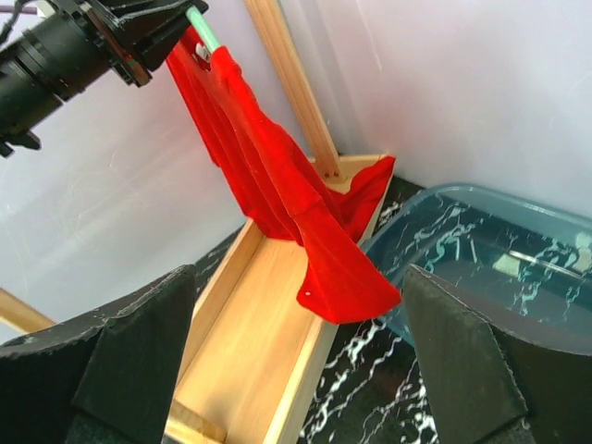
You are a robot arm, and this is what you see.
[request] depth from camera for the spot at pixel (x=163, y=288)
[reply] The camera is 11.7 cm from the spot at pixel (x=163, y=288).
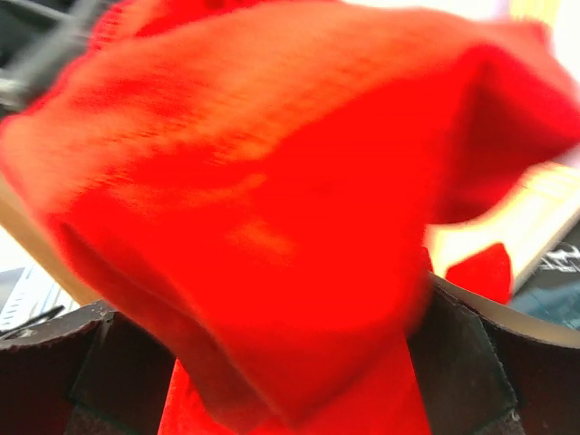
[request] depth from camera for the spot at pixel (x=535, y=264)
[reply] The camera is 43.9 cm from the spot at pixel (x=535, y=264).
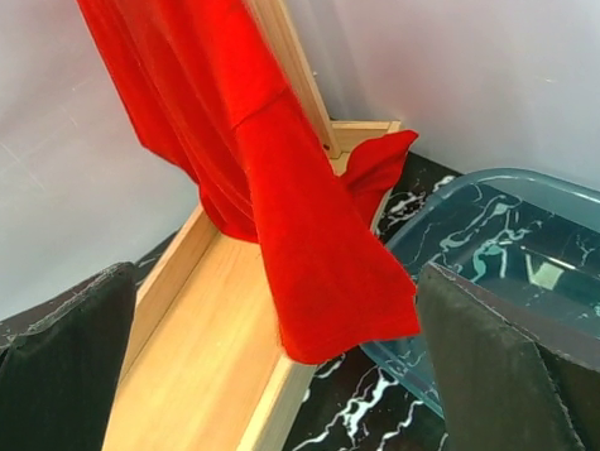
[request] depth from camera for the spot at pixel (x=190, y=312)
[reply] The camera is 61.5 cm from the spot at pixel (x=190, y=312).
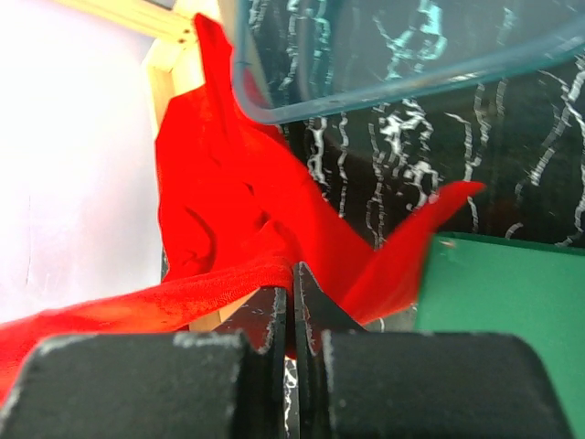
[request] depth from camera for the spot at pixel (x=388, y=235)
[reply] The camera is 35.2 cm from the spot at pixel (x=388, y=235).
